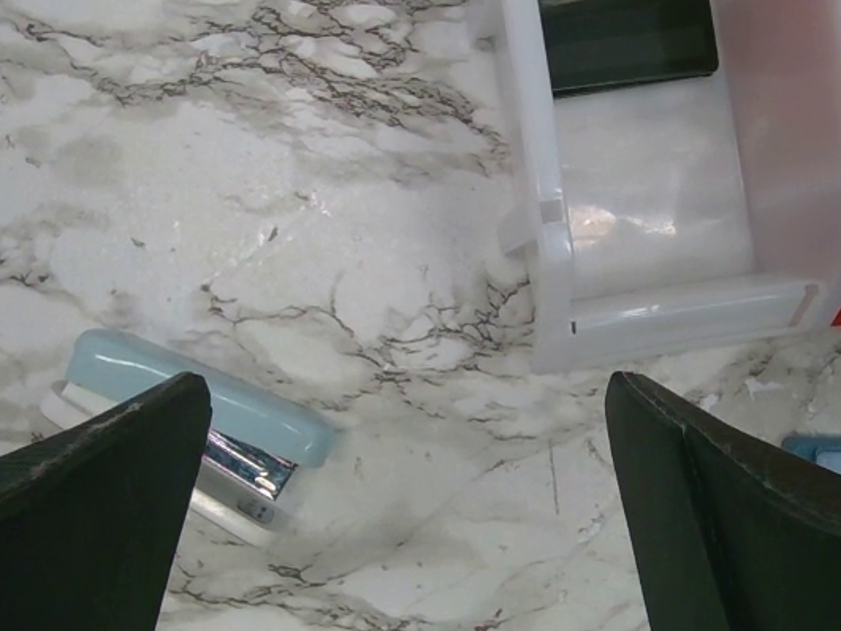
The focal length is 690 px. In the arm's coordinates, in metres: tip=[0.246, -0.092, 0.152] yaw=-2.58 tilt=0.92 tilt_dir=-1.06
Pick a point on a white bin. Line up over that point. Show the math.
White bin: at (700, 221)
Going straight down, the gripper lands at: (402, 362)
Gap right in the picture ≈ 0.129 m
Gap up in the picture ≈ 0.060 m
Picture right, in the arm's axes = (cos(yaw), sin(yaw)) = (cos(-2.58), sin(-2.58)) = (-0.846, -0.533)
Picture up, in the arm's axes = (-sin(yaw), cos(yaw)) = (0.533, -0.846)
Move = gap right · picture right + gap up · picture up = 0.129 · (-0.846, -0.533) + 0.060 · (0.533, -0.846) = (-0.077, -0.120) m
Goal = tip + move = (0.246, -0.092) + (-0.077, -0.120) = (0.169, -0.212) m
Distance to move = √((-0.077)² + (-0.120)²) = 0.143 m
Already lined up (within 0.02 m)? 0.143 ≥ 0.02, so no
